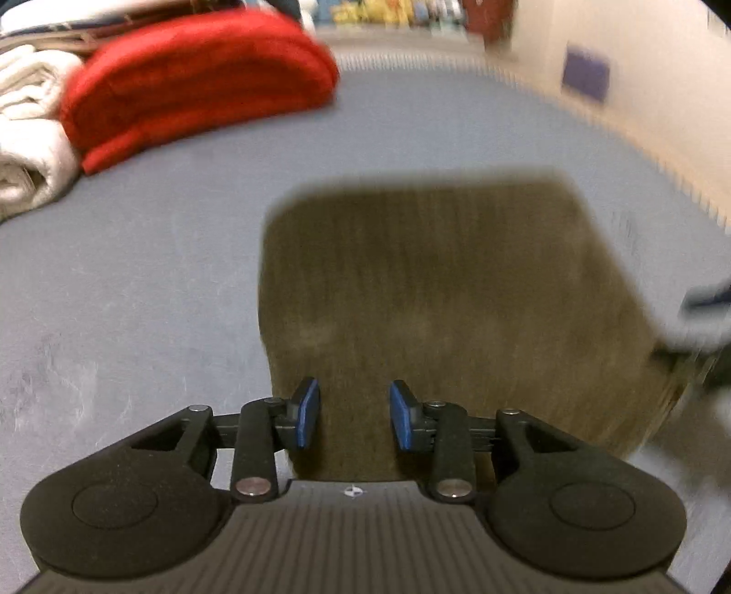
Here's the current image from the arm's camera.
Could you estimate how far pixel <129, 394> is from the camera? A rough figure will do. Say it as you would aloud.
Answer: Twenty-three centimetres.
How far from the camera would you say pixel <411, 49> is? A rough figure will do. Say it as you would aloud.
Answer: One hundred two centimetres.
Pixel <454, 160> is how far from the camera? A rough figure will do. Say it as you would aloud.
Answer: Forty-seven centimetres.
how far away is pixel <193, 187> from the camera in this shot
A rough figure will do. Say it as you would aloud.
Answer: Forty-three centimetres.
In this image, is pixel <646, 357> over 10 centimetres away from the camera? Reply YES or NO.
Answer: YES.
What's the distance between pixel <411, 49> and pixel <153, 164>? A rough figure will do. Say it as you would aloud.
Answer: One hundred six centimetres.
